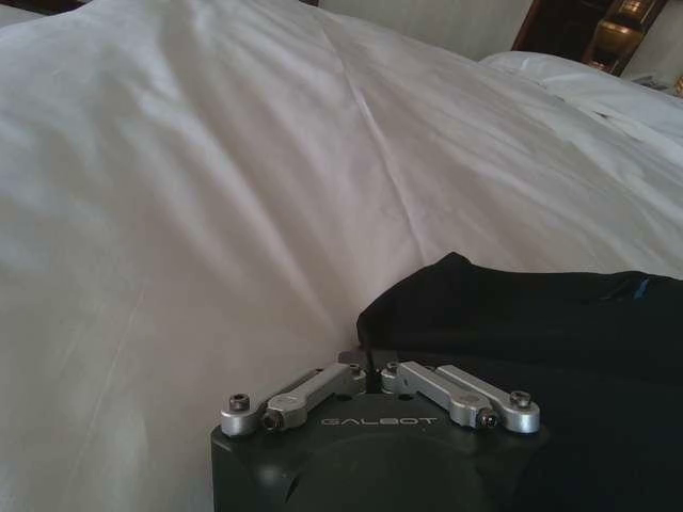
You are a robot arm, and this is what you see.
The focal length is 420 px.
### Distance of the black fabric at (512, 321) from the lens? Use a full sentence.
From the viewpoint of this photo, the black fabric at (512, 321) is 9.7 inches away.

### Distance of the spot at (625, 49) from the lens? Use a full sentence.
From the viewpoint of this photo, the spot at (625, 49) is 78.7 inches away.

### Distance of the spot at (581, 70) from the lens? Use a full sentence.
From the viewpoint of this photo, the spot at (581, 70) is 44.8 inches away.

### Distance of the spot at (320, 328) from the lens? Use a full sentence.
From the viewpoint of this photo, the spot at (320, 328) is 7.8 inches away.

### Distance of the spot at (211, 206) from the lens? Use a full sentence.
From the viewpoint of this photo, the spot at (211, 206) is 9.7 inches away.

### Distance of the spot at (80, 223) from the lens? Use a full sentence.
From the viewpoint of this photo, the spot at (80, 223) is 7.8 inches away.

